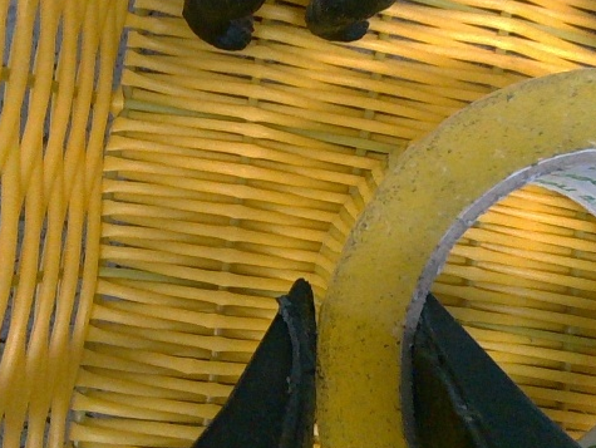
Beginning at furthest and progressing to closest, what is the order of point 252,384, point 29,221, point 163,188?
point 163,188 → point 29,221 → point 252,384

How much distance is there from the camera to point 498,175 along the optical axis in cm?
8.4

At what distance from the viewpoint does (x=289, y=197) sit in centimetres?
13.6

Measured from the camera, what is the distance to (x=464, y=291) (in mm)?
140

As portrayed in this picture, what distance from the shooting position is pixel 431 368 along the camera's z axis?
0.263 ft

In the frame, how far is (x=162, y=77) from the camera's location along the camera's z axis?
132 millimetres

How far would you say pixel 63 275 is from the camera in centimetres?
11.9

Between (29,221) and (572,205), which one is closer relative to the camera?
(29,221)

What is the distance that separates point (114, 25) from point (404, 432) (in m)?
0.114

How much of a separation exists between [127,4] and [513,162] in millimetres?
103

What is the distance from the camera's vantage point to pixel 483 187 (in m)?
0.084

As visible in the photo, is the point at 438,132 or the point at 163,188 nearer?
the point at 438,132

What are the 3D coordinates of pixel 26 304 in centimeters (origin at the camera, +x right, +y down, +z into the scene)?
(-5.8, 1.7, 10.9)

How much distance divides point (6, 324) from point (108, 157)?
0.046 m

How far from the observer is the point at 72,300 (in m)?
0.121

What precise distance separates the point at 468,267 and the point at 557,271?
29 mm

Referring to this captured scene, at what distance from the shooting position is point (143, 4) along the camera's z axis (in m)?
0.130

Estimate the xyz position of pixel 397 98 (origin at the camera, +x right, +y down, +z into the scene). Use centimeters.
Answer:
(2.8, -3.6, 14.1)

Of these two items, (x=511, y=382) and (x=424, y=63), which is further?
(x=424, y=63)

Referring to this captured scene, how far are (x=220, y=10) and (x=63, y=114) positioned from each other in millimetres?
43

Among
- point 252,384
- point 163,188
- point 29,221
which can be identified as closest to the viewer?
point 252,384

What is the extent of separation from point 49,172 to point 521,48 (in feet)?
0.429

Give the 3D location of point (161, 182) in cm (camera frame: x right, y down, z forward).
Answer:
(-3.6, -1.1, 13.2)
